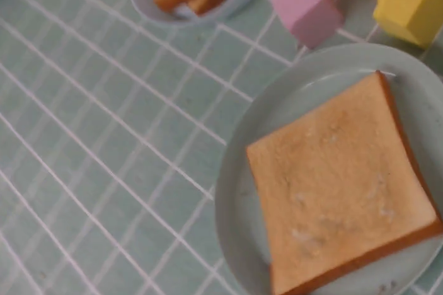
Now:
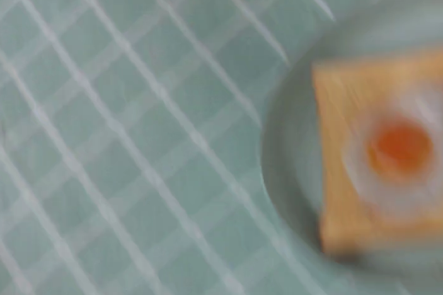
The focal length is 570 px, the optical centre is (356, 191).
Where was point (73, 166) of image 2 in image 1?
[91, 290]
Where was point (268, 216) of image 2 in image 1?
[235, 285]
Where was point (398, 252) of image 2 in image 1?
[339, 283]
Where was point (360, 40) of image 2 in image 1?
[279, 114]
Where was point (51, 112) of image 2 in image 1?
[73, 251]
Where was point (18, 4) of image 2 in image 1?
[47, 176]
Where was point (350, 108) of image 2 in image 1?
[271, 169]
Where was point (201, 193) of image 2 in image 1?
[183, 281]
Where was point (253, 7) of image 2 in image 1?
[202, 119]
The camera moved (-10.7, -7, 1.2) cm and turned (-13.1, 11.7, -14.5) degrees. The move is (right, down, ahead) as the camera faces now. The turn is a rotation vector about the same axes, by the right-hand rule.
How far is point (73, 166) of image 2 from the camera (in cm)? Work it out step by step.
Match in image 1: (91, 290)
Lens distortion: small
With the camera's turn undone = (91, 290) rotated by (13.1, -11.7, 14.5) degrees = (-69, 69)
Parallax in x = -69 - 73 = -142 px
Pixels from centre = -69 - 356 = -425 px
Depth = (focal length * move right - pixels from centre * move ahead) / parallax = (570 * (-10.7) - (-425) * 1.2) / (-142) = (-6099 - (-510)) / (-142) = -5589 / (-142) = 39.4 cm
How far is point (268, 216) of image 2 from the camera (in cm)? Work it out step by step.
Match in image 1: (235, 285)
Lens distortion: small
With the camera's turn undone = (235, 285) rotated by (13.1, -11.7, 14.5) degrees = (103, 106)
Parallax in x = 103 - 268 = -165 px
Pixels from centre = 103 - 356 = -253 px
Depth = (focal length * move right - pixels from centre * move ahead) / parallax = (570 * (-10.7) - (-253) * 1.2) / (-165) = (-6099 - (-303.6)) / (-165) = -5795.4 / (-165) = 35.1 cm
